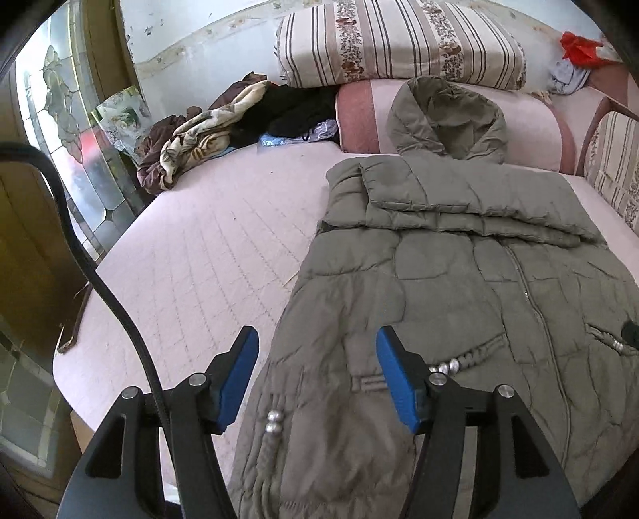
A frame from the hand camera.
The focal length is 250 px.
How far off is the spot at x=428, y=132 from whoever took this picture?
16.0 inches
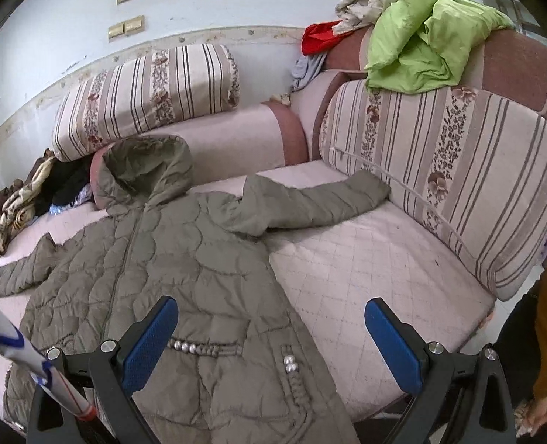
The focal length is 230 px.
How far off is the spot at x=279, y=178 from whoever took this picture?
28.2 inches
